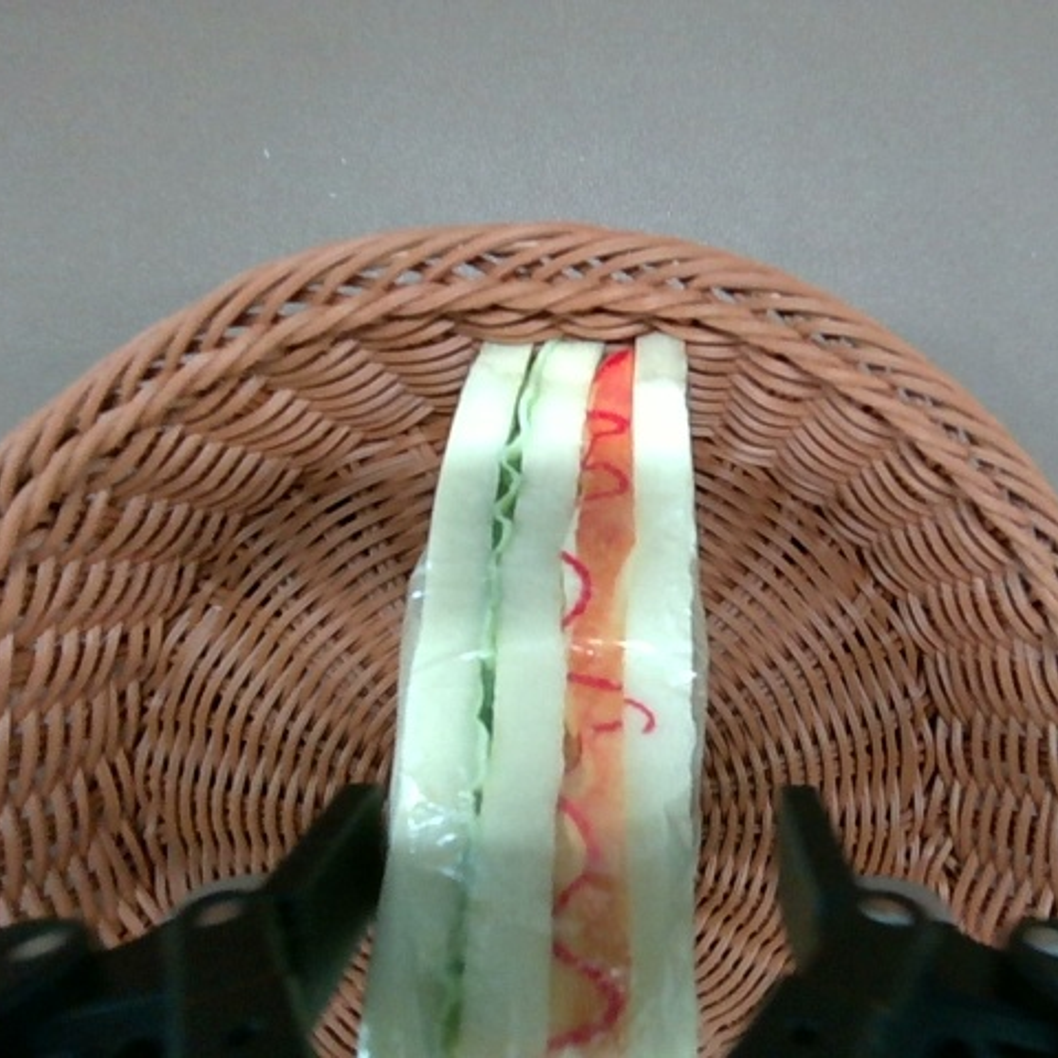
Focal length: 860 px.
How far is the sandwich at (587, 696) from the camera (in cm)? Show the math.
Real size ≈ 5.2 cm
Opposite edges: (400, 693), (704, 699)
Size in pixels = √((704 - 400)² + (699 - 693)²) = 304 px
Distance = focal length · real size / size in pixels = 860 · 5.2 / 304 = 14.7 cm
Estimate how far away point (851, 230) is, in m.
0.23
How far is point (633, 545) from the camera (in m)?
0.16
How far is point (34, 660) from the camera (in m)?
0.20
